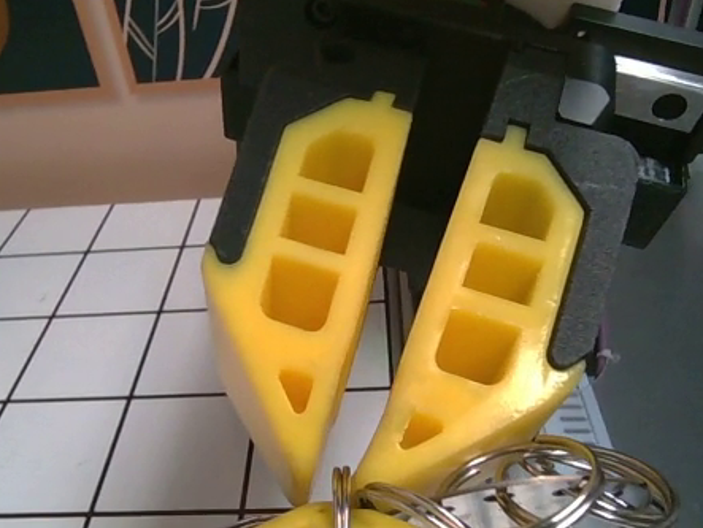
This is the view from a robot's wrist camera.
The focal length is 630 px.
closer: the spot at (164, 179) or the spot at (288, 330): the spot at (288, 330)
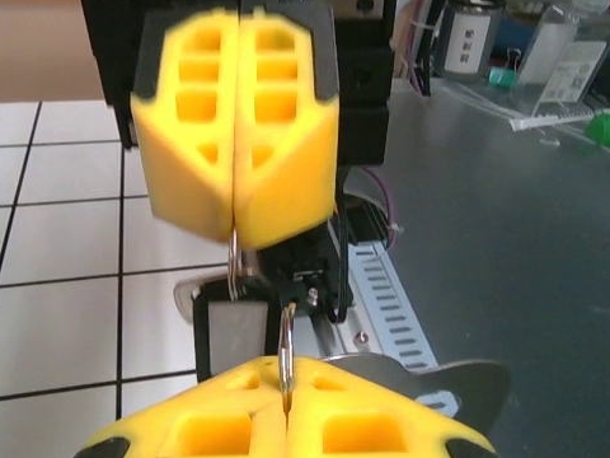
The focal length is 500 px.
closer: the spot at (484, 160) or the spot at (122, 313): the spot at (122, 313)
